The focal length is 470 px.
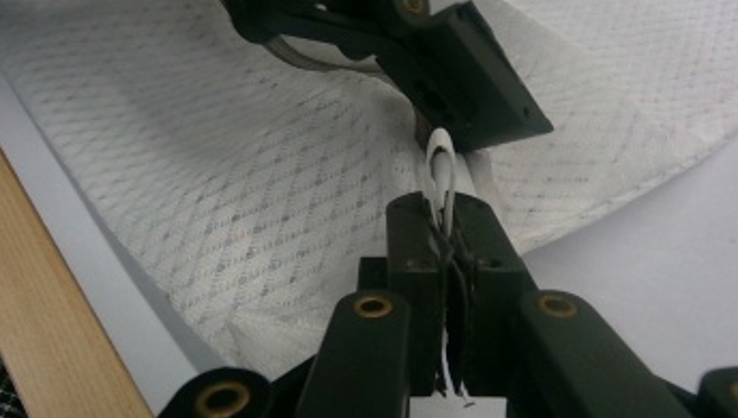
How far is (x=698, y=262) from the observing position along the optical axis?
153 mm

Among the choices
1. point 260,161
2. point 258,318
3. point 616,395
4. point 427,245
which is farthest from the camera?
point 260,161

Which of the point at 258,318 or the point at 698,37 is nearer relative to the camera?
the point at 258,318

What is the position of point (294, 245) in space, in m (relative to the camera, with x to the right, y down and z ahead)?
(-0.023, 0.012, 0.149)

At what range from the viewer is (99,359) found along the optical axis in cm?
14.5

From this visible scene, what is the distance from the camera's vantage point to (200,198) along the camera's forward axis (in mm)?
163

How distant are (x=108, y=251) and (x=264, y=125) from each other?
0.221ft

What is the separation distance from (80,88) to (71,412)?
118 mm

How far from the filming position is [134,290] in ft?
0.499

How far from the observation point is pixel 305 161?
0.543 ft

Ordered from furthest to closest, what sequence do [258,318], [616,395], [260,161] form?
1. [260,161]
2. [258,318]
3. [616,395]

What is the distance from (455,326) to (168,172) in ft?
0.422

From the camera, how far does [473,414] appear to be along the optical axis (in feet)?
0.446

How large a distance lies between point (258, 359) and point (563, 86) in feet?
0.493

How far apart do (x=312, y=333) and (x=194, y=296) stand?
4.6 centimetres

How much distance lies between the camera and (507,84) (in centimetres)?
12.0

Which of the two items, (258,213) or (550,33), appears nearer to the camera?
(258,213)

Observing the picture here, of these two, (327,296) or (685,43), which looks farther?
(685,43)

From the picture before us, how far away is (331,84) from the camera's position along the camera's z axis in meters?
0.181

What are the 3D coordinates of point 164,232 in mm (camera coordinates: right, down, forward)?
(-68, 8, 159)

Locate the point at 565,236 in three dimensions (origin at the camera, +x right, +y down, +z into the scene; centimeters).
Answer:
(6.8, 1.0, 15.7)

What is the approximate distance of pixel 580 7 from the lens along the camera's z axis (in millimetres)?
206
